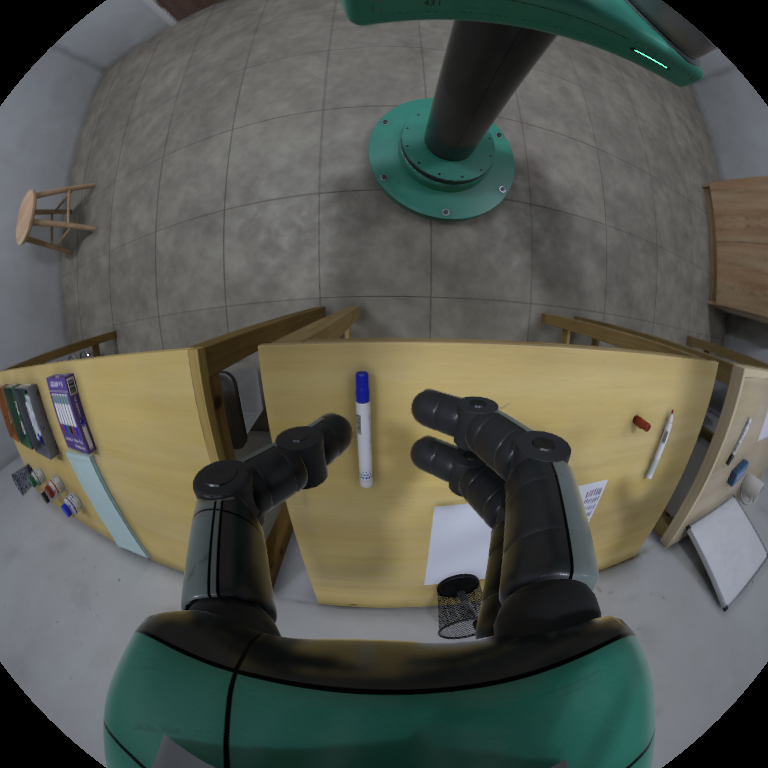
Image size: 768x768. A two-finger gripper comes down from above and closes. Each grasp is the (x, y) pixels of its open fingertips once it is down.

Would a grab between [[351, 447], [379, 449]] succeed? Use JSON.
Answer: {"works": true}

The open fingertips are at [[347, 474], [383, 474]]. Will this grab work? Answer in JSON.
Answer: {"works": false, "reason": "off_balance"}

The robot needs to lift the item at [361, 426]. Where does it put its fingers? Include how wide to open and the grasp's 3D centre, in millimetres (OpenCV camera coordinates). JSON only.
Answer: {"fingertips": [[348, 431], [380, 432]], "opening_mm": 35, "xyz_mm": [-22, 53, 312]}

